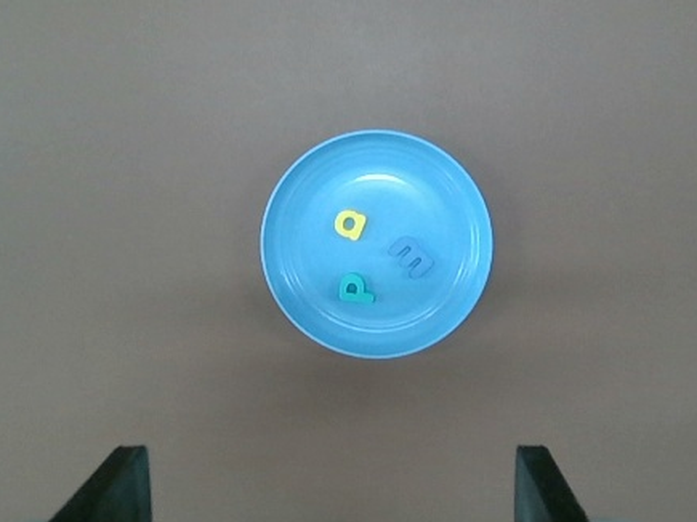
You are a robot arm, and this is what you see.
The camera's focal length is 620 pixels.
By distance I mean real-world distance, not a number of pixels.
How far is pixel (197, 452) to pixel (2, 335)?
21.2 centimetres
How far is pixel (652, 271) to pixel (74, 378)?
54.2 centimetres
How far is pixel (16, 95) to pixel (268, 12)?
23.7 centimetres
